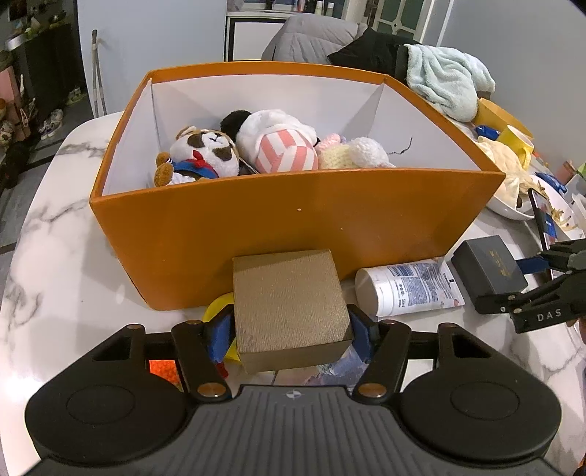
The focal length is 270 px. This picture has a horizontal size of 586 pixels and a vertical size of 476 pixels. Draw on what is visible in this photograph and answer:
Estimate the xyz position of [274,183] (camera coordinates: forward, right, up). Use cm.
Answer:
(12.3, -0.9, 2.8)

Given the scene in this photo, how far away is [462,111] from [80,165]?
0.812 meters

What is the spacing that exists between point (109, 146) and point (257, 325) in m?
0.131

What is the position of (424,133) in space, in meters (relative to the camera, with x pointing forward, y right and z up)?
(0.267, 0.149, 0.126)

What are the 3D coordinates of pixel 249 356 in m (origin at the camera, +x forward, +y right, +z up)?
(0.118, -0.020, -0.052)

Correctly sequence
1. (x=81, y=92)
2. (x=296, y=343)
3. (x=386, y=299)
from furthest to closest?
1. (x=81, y=92)
2. (x=386, y=299)
3. (x=296, y=343)

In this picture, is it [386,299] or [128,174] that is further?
[386,299]

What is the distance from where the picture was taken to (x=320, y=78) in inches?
11.26

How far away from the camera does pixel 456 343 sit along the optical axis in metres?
0.080

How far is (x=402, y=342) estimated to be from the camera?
0.272 feet

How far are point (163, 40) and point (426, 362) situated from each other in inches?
74.12

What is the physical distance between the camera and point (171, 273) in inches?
6.10

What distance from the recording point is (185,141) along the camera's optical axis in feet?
0.720

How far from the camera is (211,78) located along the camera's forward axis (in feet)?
0.818

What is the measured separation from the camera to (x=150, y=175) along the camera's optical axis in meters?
0.226

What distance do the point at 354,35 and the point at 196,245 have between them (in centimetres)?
91.6

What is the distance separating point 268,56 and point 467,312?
999 mm

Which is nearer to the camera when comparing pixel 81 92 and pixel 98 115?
pixel 98 115

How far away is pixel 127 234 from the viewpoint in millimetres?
119

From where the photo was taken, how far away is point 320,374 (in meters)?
0.158

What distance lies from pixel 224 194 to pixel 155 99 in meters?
0.221

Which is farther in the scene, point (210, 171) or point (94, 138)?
point (94, 138)

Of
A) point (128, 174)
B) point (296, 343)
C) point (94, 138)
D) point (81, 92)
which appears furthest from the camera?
point (81, 92)
